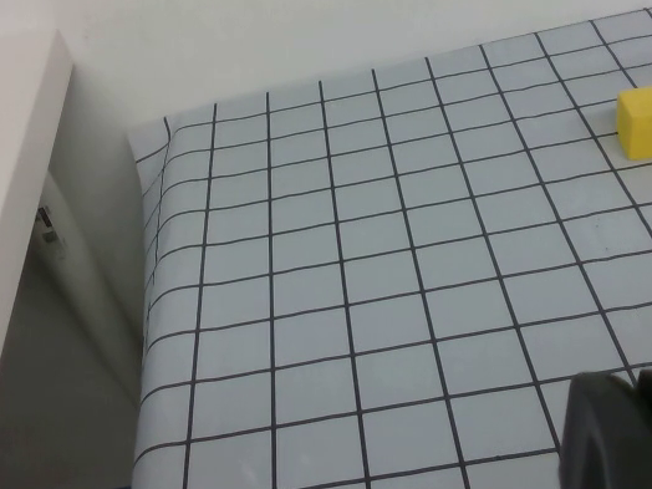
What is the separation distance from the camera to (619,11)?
0.69 m

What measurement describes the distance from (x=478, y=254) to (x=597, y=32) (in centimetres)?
30.2

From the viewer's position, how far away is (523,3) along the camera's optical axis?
0.68 metres

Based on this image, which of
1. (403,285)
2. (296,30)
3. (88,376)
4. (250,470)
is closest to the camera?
(250,470)

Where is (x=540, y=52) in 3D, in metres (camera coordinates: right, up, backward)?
(0.191, 0.171, -0.673)

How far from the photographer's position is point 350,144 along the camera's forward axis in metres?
0.62

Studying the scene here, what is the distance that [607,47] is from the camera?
2.164ft

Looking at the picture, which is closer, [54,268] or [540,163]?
[540,163]

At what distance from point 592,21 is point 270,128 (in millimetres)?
313

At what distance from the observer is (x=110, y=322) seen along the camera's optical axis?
2.522ft

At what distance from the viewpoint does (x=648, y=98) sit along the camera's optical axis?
0.53 m

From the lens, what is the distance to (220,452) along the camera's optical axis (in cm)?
42.4

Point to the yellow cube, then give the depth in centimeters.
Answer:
[651,121], 51.9 centimeters

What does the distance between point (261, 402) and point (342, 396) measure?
0.156 feet

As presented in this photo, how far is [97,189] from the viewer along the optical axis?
0.76m

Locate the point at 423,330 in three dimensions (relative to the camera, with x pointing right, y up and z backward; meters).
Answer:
(0.060, -0.053, -0.462)

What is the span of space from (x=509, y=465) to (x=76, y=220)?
1.600ft

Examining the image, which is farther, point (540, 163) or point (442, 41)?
point (442, 41)
